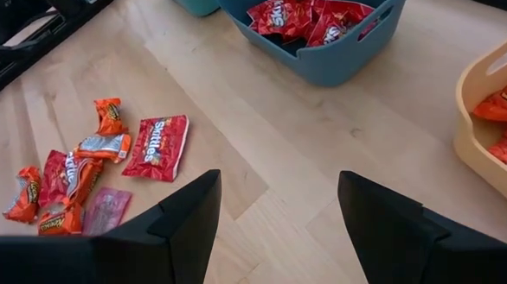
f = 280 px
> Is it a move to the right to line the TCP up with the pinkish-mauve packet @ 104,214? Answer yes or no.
No
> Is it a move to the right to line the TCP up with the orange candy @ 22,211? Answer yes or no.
No
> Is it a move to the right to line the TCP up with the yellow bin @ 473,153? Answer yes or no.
Yes
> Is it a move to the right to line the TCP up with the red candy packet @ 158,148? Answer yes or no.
No
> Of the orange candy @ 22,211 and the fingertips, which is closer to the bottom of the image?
The orange candy @ 22,211
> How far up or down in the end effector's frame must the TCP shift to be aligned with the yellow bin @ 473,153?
Down by 0.029 m
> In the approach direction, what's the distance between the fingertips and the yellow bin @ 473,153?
About 0.083 m
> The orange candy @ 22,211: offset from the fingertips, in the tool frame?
Left by 0.307 m, down by 0.165 m and forward by 0.197 m
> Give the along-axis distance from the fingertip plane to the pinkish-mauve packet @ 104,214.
About 0.174 m
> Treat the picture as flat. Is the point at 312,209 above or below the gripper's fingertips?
Below
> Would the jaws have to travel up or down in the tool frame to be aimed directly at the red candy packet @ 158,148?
Down
